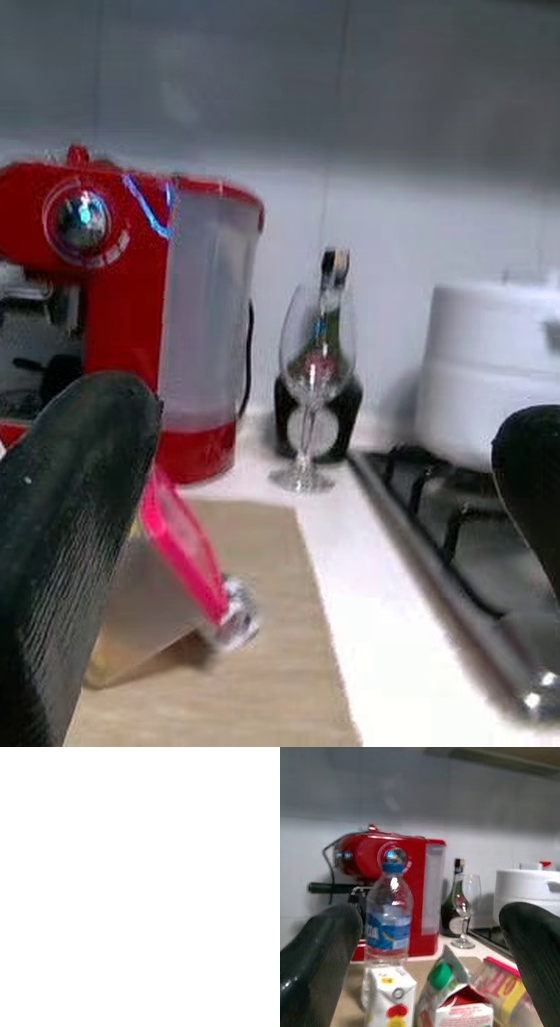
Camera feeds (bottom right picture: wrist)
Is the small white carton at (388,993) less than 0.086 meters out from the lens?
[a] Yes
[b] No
b
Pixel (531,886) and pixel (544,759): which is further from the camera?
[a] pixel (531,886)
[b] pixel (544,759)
b
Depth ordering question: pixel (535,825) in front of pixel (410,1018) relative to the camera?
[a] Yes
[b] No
b
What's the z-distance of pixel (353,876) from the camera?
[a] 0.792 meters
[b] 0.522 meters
b
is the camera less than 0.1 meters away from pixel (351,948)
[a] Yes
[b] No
a
